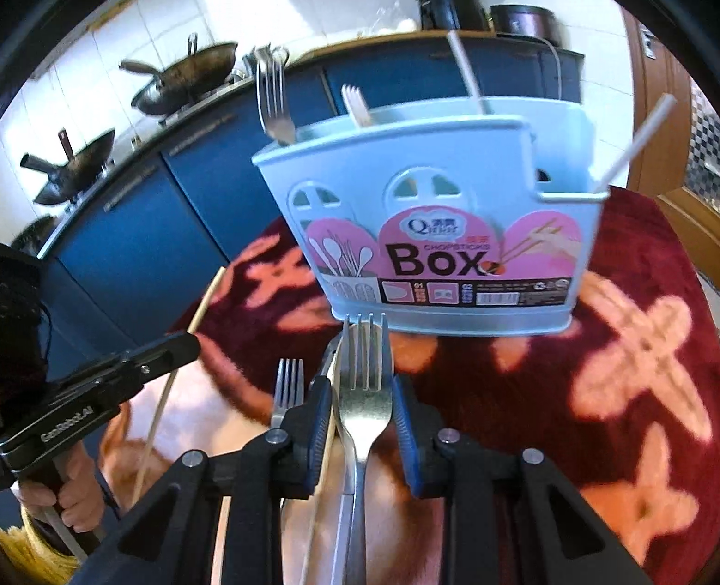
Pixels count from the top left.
Question: Looking at this photo, what's the depth of the surface at (125, 328)? A rough figure will do.
Answer: approx. 23 inches

Question: Looking at this photo, what's the depth of the pale plastic fork located at (357, 107)? A rough figure will do.
Answer: approx. 6 inches

Question: Looking at this photo, what's the depth of the steel fork located at (365, 388)? A rough figure will do.
Answer: approx. 5 inches

Question: Looking at this photo, what's the depth of the surface at (522, 208)? A rough figure will do.
Answer: approx. 4 inches

Question: Looking at this photo, what's the depth of the surface at (235, 116)? A rough figure will do.
Answer: approx. 18 inches

Question: Looking at this photo, what's the depth of the surface at (500, 161)? A rough figure will do.
Answer: approx. 4 inches

Question: Ranking the surface at (257, 131) and the surface at (274, 316) by distance from the camera, which comes out farther?
Answer: the surface at (257, 131)

